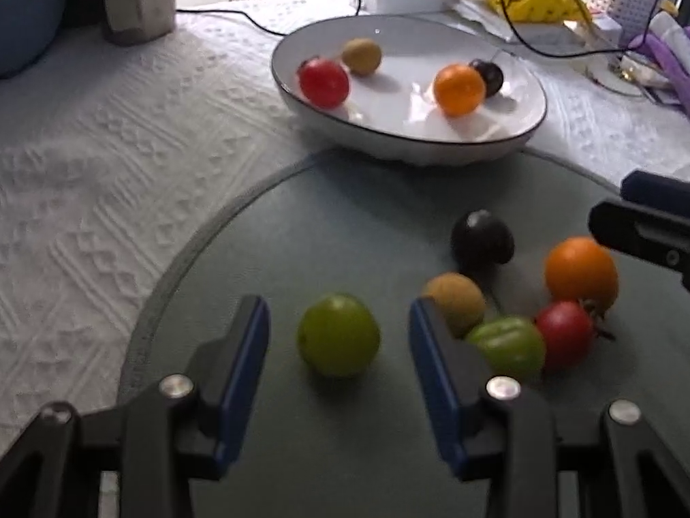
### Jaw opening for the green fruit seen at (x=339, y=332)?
0.028 meters

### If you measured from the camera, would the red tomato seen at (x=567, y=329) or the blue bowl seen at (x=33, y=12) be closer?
the red tomato

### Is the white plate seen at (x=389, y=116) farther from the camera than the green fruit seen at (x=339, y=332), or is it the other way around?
the white plate

